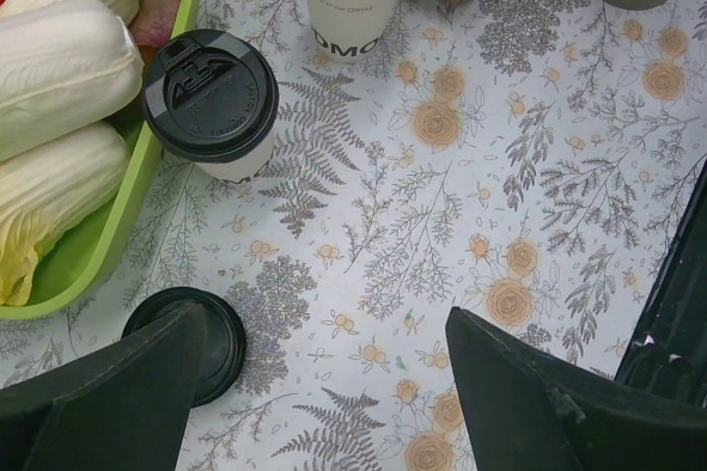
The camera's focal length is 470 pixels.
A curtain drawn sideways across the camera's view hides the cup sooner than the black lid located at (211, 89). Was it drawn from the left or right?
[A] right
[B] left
A
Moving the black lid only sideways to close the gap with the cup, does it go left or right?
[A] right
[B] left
A
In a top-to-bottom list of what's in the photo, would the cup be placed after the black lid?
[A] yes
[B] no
B
